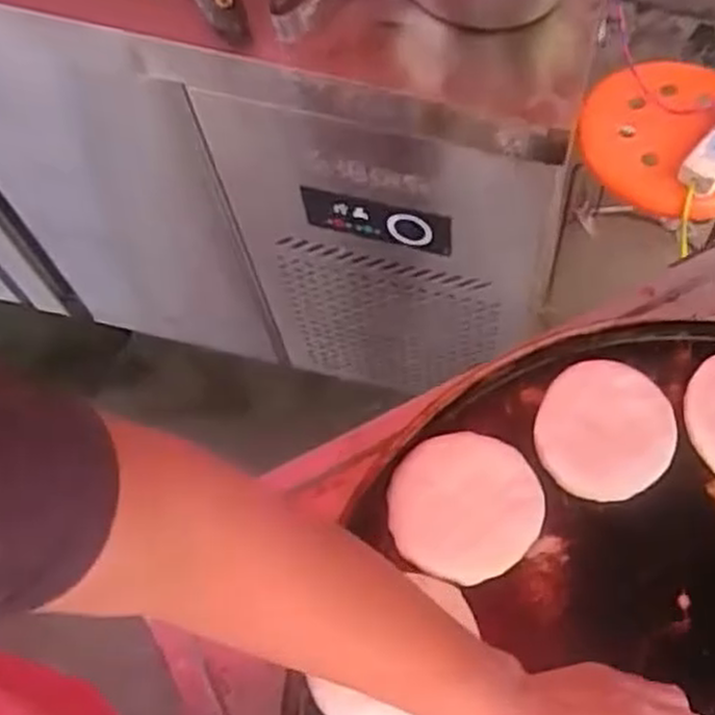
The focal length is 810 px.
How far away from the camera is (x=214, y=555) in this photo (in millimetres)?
372

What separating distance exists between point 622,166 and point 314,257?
0.473 meters

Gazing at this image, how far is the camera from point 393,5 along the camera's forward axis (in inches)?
28.70

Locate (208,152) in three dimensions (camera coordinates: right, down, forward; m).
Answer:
(-0.136, -0.202, 0.877)

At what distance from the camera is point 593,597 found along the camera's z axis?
1.789 feet

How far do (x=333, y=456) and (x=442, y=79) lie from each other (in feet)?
1.087

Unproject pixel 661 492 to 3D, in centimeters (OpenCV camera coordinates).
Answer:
(23.0, 10.2, 57.2)

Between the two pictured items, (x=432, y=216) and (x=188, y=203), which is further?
(x=188, y=203)

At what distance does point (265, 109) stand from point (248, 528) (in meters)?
0.499

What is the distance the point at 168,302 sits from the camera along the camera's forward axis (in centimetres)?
118.8

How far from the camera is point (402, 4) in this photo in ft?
2.395

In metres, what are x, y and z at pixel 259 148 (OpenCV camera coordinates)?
(-0.083, -0.200, 0.839)

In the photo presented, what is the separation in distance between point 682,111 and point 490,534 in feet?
2.696

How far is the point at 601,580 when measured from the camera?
0.549 metres

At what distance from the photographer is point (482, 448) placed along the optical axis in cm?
58.5

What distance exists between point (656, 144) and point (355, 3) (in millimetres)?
562

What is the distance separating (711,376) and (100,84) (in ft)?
2.009

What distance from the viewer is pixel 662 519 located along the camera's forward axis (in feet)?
1.847

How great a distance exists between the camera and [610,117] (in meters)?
1.153
